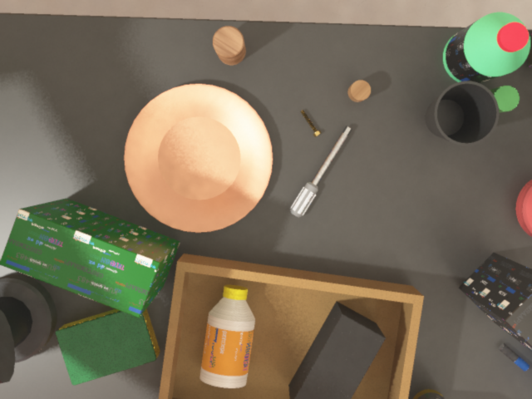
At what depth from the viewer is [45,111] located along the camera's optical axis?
104.1cm

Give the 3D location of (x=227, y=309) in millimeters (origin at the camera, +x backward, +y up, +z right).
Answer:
(-1002, -136, -48)

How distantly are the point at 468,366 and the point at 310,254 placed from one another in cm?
25.3

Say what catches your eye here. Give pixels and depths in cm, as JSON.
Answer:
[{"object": "cylinder", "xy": [229, 45], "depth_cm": 94.9}, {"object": "bottle", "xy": [229, 340], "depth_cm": 99.5}]

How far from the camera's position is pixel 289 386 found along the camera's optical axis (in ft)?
3.418

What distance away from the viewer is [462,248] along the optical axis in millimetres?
1050

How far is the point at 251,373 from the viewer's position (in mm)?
1057

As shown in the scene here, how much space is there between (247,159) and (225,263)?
135mm

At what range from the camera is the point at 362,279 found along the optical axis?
41.08 inches

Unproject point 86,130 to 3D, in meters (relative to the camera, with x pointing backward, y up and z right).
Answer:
(-1.042, 0.089, -0.231)

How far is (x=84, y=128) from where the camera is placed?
1042mm

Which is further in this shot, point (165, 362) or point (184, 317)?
point (184, 317)

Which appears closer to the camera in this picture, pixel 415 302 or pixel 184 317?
pixel 415 302

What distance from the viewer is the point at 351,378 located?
38.14 inches

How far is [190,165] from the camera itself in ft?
3.414

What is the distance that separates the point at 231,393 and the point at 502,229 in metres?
0.411

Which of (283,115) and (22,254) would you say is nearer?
(22,254)

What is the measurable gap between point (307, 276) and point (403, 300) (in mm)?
120
